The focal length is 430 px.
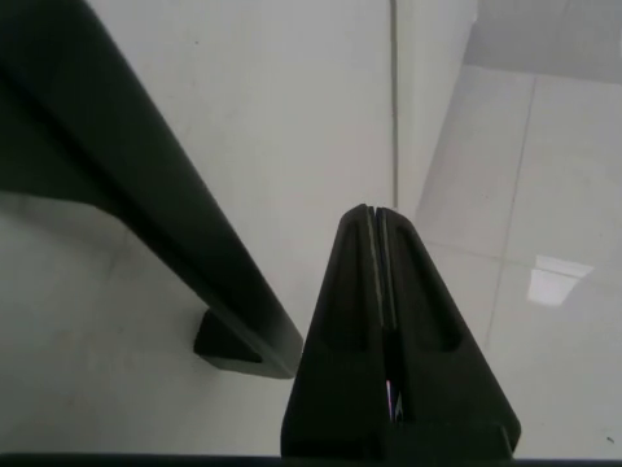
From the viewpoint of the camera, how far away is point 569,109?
36.79 inches

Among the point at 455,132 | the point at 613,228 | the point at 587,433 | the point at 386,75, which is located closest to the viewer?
the point at 386,75

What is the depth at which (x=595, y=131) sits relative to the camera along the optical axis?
0.89 meters

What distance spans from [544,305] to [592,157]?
0.38 metres

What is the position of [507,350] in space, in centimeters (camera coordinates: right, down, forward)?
(32.1, 19.2, 67.1)

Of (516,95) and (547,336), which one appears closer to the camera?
(547,336)

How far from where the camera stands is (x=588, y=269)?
72.0 cm

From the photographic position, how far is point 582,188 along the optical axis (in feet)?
2.67

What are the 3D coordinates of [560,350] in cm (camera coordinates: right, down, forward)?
(40.3, 19.0, 65.5)

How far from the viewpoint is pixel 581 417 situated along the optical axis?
1.966ft

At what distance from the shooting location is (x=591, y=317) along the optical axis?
674 mm

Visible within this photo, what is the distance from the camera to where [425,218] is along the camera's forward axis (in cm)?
84.3

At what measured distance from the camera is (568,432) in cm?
59.2

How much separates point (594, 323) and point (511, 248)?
18.4 cm

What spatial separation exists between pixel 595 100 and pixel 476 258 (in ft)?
1.73

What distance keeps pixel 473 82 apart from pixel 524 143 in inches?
9.03

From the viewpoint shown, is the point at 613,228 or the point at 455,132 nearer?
the point at 613,228
